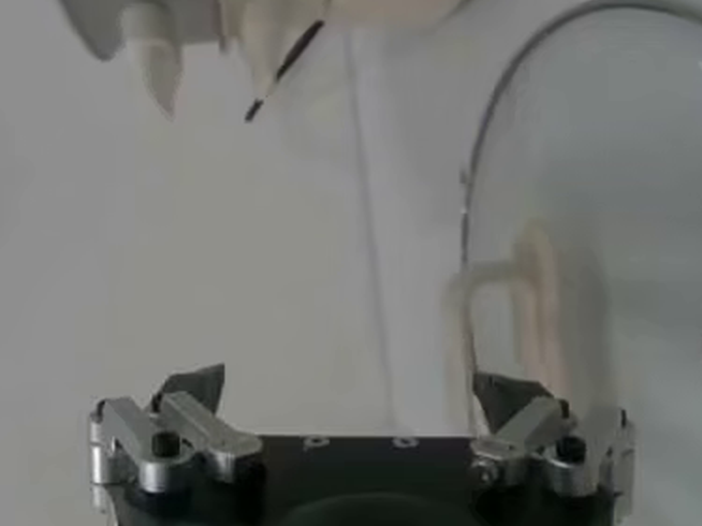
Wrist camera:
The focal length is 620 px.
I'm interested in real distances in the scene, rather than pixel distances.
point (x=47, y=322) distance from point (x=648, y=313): 0.563 m.
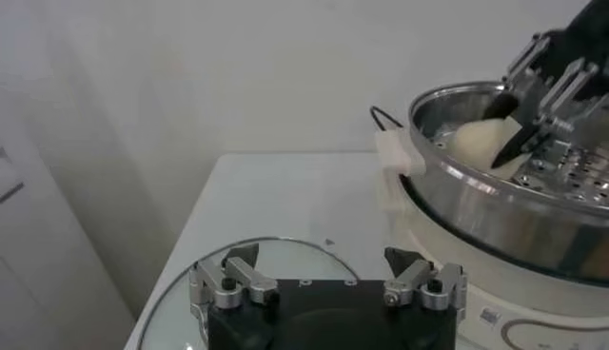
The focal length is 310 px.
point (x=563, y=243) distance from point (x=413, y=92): 0.460 m.
